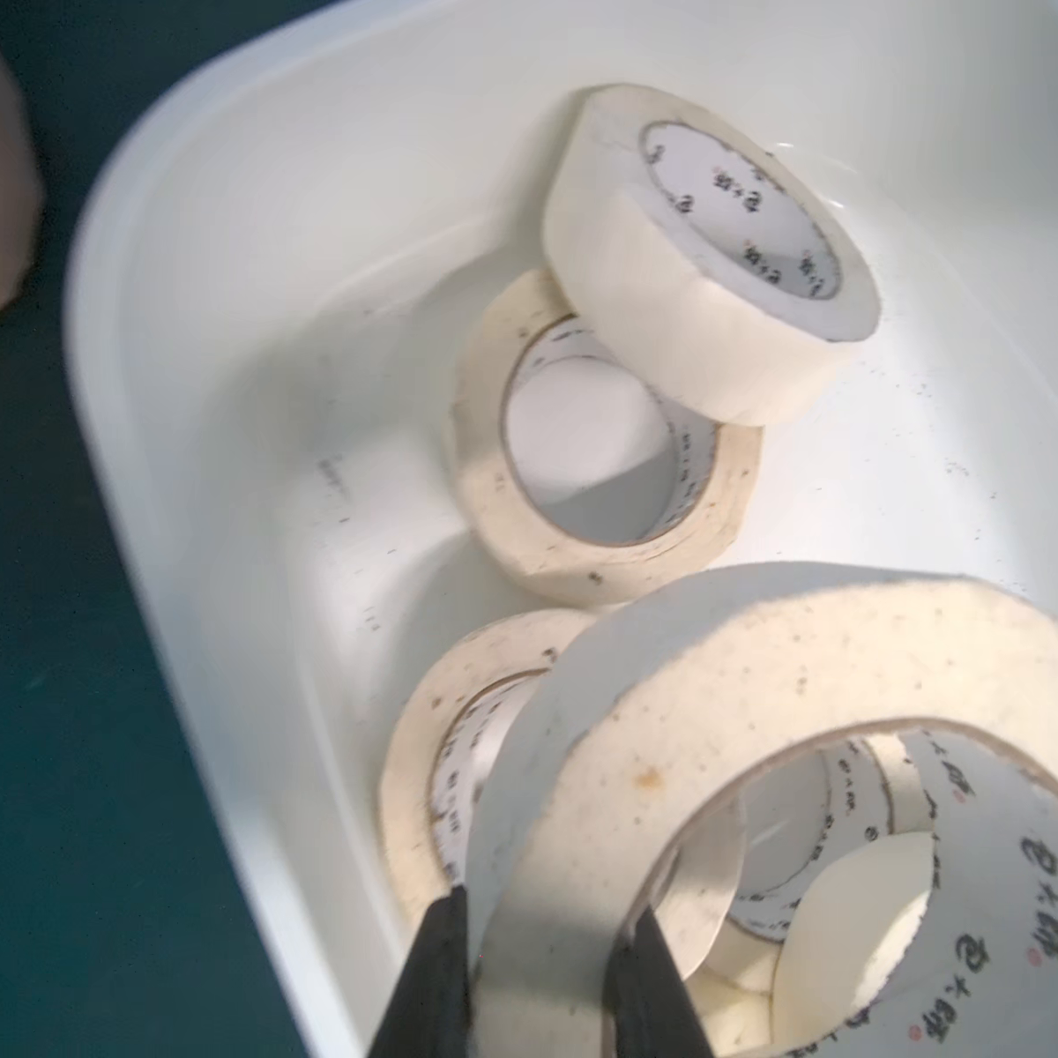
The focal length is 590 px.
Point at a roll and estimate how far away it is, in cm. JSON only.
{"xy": [705, 262], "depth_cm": 16.3}
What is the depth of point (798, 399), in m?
0.196
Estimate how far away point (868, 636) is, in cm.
7.7
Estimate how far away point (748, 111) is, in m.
0.239
